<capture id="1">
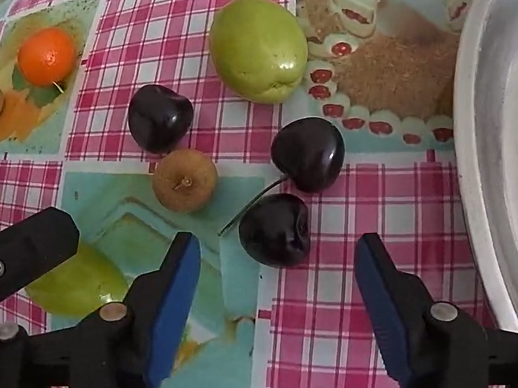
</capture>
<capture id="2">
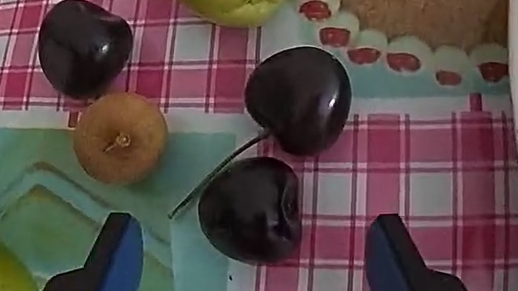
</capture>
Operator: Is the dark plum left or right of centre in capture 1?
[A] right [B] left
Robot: B
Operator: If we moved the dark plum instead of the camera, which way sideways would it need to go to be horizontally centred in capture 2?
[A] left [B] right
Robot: B
